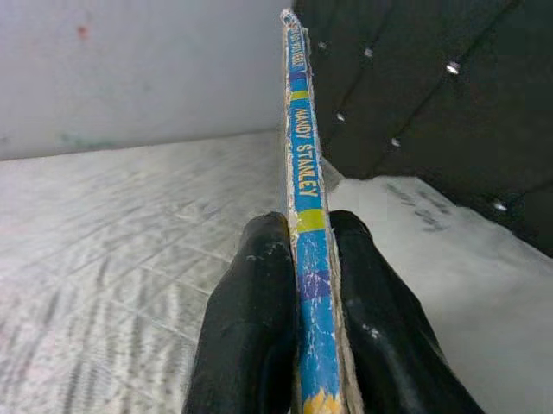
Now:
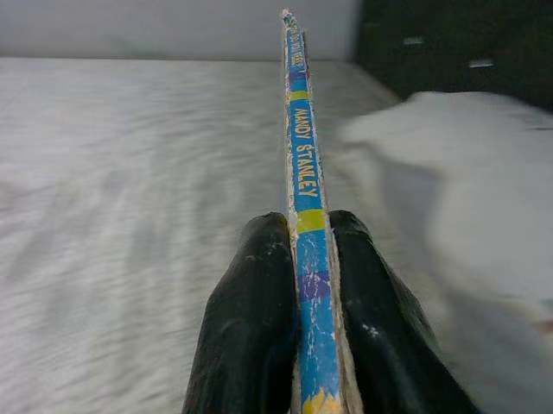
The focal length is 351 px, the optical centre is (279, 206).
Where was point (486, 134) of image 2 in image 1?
[393, 237]
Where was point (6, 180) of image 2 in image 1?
out of view
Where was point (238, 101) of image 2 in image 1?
[187, 188]
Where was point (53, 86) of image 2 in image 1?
out of view
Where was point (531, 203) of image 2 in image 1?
hidden
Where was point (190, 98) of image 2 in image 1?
[139, 191]
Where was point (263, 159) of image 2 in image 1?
[207, 257]
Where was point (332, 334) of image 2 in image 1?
moved
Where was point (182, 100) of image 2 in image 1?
[131, 195]
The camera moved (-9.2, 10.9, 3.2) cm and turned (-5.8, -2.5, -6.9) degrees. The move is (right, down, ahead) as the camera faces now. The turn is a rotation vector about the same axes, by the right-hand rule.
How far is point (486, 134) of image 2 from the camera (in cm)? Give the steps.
Match in image 1: (393, 237)
Lens distortion: small
With the camera's turn undone = (393, 237) rotated by (5.8, 2.5, 6.9) degrees = (407, 216)
Parallax in y = 216 − 134 = 82 px
Pixels from centre = 216 − 206 = 10 px
Depth = (focal length × move down − pixels from centre × move ahead) / parallax = (351 × 10.9 − 10 × 3.2) / 82 = (3825.9 − 32) / 82 = 3793.9 / 82 = 46.3 cm
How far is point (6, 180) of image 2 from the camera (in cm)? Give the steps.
Match in image 1: out of view, so can't triangulate
Depth by eye ≈ 60.5 cm
